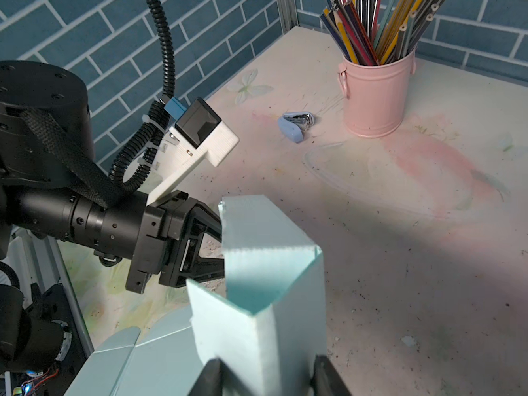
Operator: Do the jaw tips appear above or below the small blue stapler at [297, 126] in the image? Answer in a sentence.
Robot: In the image, the jaw tips are below the small blue stapler at [297, 126].
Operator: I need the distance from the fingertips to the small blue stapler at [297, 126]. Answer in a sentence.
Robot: The distance separating the small blue stapler at [297, 126] from the fingertips is 41.5 cm.
